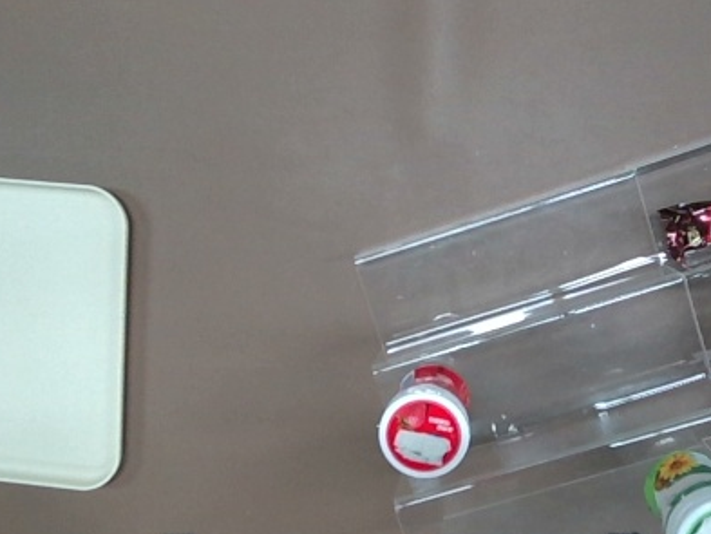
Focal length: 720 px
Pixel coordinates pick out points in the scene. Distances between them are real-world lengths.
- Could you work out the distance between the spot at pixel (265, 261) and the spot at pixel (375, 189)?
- My estimate is 109mm.
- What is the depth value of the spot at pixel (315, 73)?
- The depth is 585mm.
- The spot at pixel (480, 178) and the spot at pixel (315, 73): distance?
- ~155mm
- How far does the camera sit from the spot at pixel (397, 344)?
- I'd estimate 590mm.
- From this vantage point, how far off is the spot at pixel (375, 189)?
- It's about 584mm away.
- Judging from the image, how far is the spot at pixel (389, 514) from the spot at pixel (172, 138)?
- My estimate is 360mm.
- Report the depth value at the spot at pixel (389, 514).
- The depth is 606mm.
